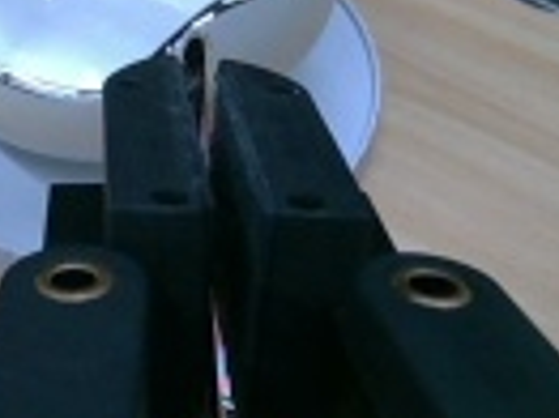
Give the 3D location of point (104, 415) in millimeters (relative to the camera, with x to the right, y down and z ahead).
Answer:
(-11, 13, 59)

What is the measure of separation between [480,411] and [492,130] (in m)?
0.272

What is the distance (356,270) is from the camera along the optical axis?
0.265 feet

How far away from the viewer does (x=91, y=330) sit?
67 mm

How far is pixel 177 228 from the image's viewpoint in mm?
80

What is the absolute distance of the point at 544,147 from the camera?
0.324 metres

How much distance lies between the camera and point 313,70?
1.038ft

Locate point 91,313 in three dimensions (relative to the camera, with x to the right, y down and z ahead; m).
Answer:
(-0.014, 0.008, 0.069)

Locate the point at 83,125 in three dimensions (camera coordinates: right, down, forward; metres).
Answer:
(-0.051, -0.021, 0.235)

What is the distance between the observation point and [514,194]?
1.018ft

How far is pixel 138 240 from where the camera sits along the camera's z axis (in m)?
0.080

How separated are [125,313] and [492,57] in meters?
0.296

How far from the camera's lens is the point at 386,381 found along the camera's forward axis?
0.070m

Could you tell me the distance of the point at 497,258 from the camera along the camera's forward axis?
11.62 inches
